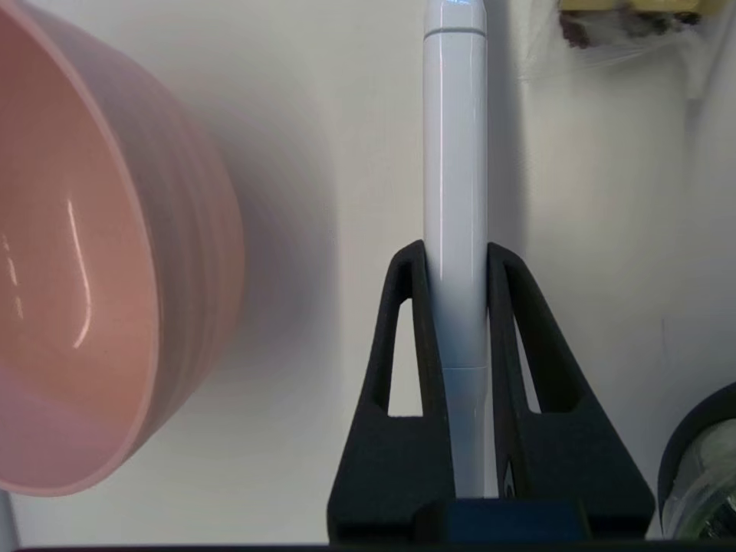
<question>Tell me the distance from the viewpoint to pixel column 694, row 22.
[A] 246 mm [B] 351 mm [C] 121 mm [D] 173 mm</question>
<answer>[C] 121 mm</answer>
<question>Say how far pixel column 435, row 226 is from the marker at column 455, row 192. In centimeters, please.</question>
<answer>1.0 cm.</answer>
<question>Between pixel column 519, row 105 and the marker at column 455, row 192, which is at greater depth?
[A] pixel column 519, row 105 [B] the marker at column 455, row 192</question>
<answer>[A] pixel column 519, row 105</answer>
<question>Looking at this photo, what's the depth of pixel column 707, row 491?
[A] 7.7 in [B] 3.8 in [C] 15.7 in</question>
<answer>[B] 3.8 in</answer>
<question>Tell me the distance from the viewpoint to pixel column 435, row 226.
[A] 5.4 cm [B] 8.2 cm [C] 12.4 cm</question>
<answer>[C] 12.4 cm</answer>
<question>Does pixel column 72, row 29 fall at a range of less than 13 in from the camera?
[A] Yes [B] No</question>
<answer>[A] Yes</answer>
